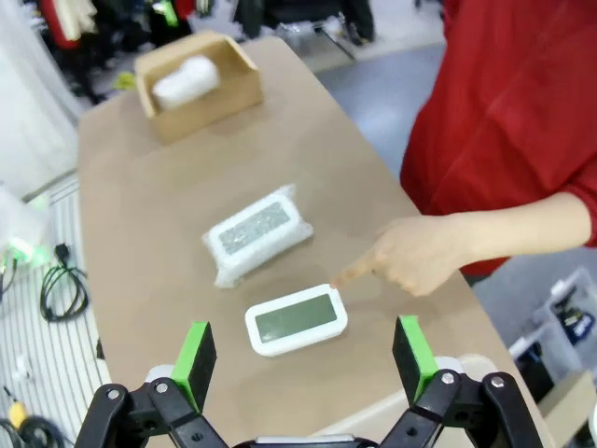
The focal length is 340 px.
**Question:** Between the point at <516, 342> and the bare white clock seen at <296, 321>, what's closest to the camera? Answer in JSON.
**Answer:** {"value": "bare white clock seen at <296, 321>"}

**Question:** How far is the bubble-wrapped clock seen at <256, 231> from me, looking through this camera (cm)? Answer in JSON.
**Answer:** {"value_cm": 51.0}

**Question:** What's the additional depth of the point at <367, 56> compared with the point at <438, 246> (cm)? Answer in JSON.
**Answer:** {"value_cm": 184.5}

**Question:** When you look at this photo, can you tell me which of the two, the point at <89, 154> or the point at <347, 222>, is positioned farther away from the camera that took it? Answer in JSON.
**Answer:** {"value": "point at <89, 154>"}

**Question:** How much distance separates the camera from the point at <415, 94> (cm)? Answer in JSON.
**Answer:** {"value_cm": 197.9}

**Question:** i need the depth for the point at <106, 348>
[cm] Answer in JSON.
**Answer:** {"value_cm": 48.9}

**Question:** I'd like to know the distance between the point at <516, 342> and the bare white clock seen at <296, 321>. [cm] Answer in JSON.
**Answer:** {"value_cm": 135.7}

